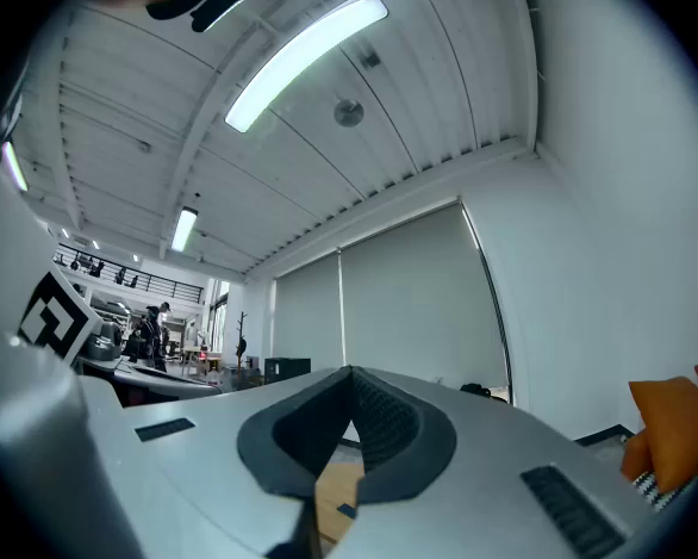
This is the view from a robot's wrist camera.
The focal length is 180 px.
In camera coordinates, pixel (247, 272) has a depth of 389.3 cm.
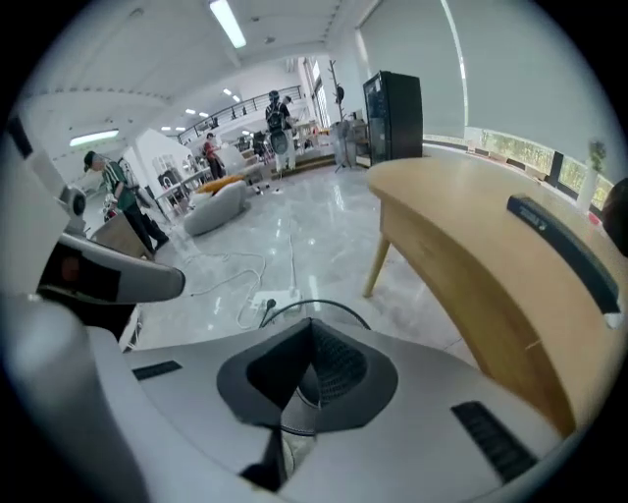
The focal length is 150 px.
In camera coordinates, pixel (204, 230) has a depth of 143.5 cm.
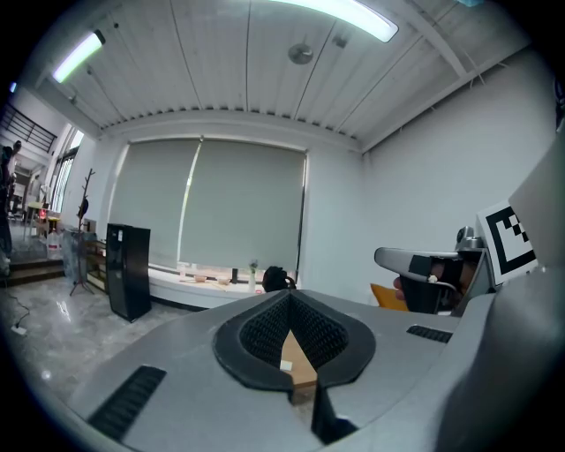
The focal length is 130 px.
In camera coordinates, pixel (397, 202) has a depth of 142.2 cm.
